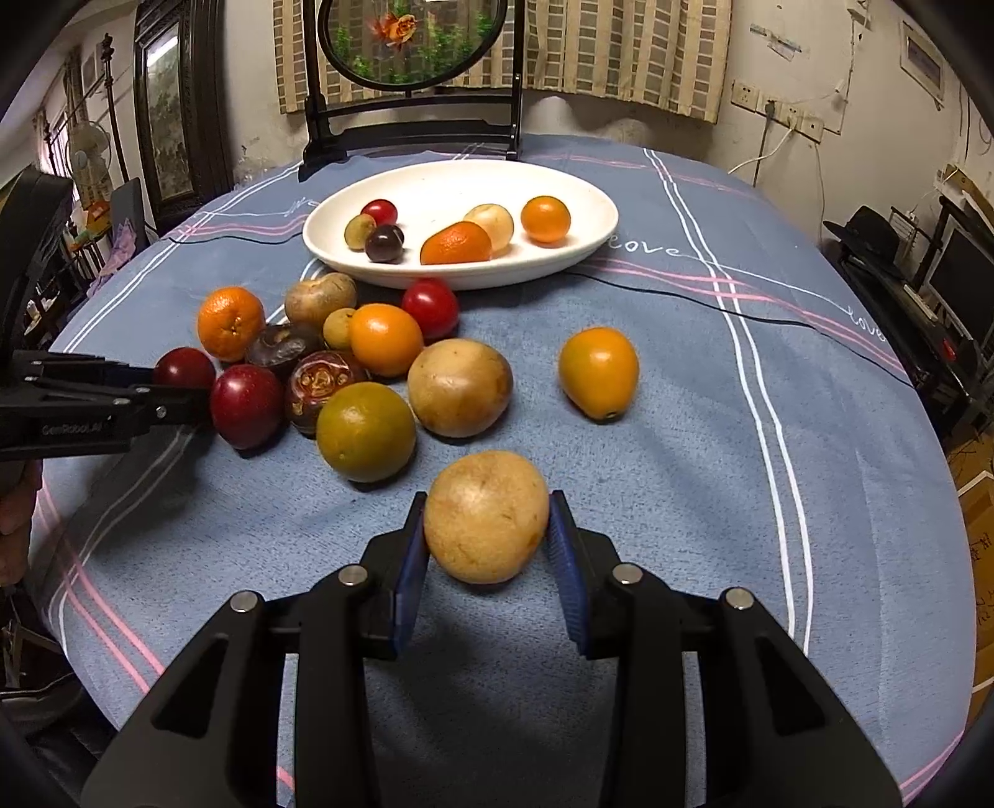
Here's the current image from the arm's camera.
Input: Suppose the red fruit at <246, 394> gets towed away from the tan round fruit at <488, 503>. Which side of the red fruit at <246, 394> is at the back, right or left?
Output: Right
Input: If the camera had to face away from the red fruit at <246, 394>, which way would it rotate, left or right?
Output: Right
